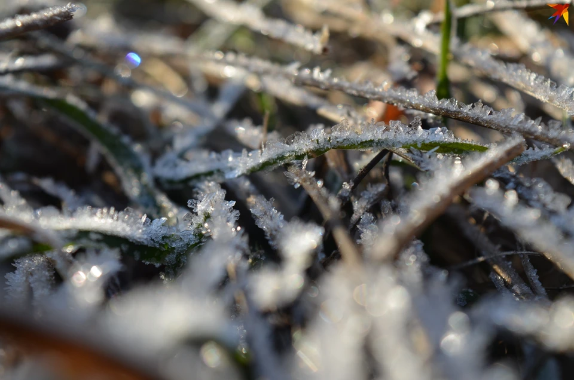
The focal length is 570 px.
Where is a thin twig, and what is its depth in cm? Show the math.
Position in the image: (439, 198)
Edge pixels: (371, 254), (520, 138)
Apparent size = √((520 − 371)² + (254 − 138)²) = 189 px
True size ≈ 2.6 cm
Depth = focal length × true size ÷ apparent size = 570 × 2.6 ÷ 189 = 7.8 cm
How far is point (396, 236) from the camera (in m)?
0.074
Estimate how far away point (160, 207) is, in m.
0.110
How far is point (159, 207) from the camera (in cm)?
11.0
